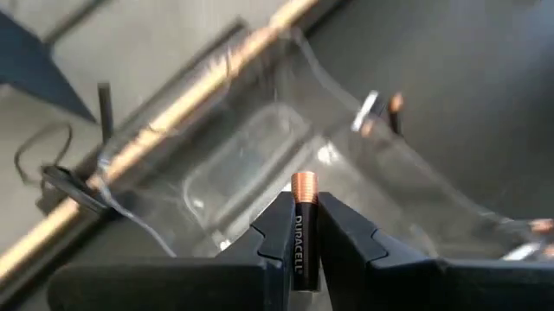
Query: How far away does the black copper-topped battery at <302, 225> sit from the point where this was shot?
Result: 9.1cm
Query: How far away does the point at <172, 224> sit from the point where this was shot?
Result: 28.2cm
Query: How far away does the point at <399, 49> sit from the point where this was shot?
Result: 32.4cm
